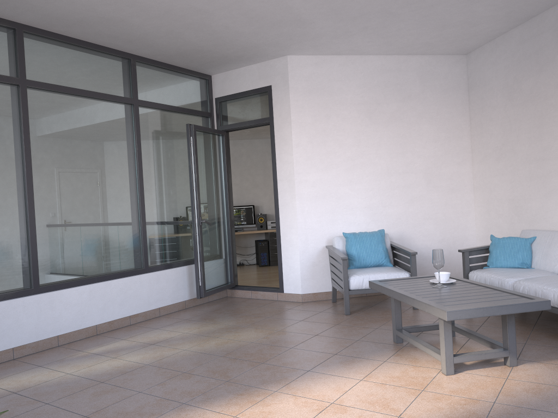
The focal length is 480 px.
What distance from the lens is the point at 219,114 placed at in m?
6.26

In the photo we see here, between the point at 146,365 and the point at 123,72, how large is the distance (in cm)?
313

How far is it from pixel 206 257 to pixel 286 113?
6.40 feet

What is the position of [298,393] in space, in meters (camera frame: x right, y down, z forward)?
(0.12, 1.14, 2.98)

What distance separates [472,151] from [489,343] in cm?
326

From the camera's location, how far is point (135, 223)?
5.23 meters

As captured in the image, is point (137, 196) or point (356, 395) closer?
point (356, 395)

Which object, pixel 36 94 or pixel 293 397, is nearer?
pixel 293 397

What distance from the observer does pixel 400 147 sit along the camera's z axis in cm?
590

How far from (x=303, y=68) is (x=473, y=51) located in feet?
6.93

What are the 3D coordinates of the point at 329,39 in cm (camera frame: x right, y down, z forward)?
(55, -182, 517)

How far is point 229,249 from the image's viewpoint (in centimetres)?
619

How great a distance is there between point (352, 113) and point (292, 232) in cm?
160

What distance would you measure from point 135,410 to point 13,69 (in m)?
3.13

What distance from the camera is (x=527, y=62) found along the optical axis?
4995 millimetres

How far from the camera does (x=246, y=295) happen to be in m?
6.14

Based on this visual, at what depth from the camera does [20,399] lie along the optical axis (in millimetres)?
3149

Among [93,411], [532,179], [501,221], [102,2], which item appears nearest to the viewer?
[93,411]

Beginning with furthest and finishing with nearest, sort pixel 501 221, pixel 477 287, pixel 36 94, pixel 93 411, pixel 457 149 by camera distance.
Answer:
1. pixel 457 149
2. pixel 501 221
3. pixel 36 94
4. pixel 477 287
5. pixel 93 411

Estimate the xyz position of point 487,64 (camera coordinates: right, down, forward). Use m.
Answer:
(2.44, -1.69, 5.65)

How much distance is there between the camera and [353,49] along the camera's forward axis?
18.3 feet

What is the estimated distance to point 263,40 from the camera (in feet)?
16.6

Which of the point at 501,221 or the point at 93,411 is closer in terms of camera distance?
the point at 93,411
